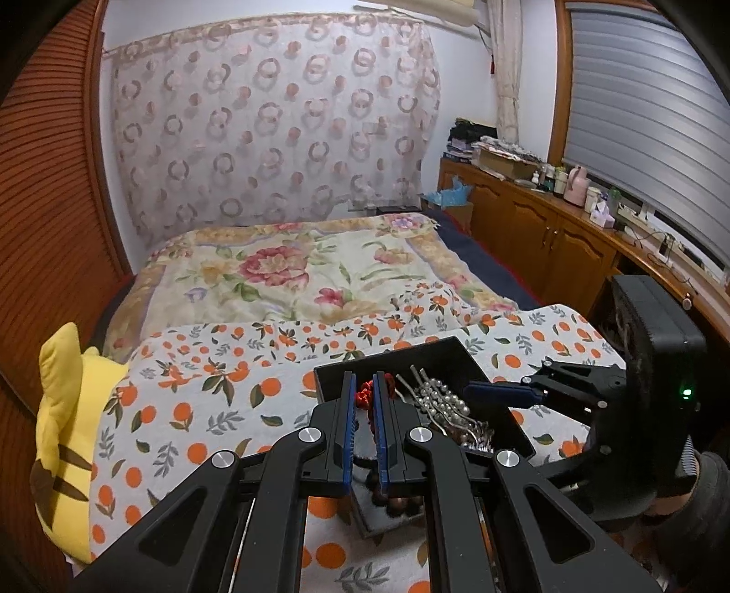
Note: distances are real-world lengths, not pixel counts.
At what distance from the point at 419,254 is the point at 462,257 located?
18.4 cm

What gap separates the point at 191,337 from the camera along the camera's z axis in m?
0.517

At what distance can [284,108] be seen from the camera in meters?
1.408

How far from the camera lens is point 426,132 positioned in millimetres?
1753

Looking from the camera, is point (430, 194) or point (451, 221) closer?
point (451, 221)

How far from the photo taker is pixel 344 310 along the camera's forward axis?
2.557 feet

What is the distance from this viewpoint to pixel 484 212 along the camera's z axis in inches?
65.42

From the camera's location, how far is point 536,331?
1.113 ft

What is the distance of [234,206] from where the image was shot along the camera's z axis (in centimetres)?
169.3

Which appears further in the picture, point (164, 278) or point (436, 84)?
point (436, 84)

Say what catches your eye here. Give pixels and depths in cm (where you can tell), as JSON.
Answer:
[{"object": "black jewelry box", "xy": [434, 351], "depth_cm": 24.0}, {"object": "floral quilt", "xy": [283, 269], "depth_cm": 95.6}, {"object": "cabinet", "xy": [548, 233], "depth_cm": 122.9}, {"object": "yellow plush toy", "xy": [64, 411]}]

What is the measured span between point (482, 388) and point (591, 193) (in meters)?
1.655

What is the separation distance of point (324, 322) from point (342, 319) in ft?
0.168

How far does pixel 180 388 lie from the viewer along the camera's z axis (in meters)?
0.239

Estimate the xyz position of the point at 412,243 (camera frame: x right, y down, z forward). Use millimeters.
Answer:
(201, -282, 1150)

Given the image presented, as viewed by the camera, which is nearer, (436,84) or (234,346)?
(234,346)

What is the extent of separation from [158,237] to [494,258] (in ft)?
6.985

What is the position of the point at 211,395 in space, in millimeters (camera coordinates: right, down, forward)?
(-152, 84, 240)
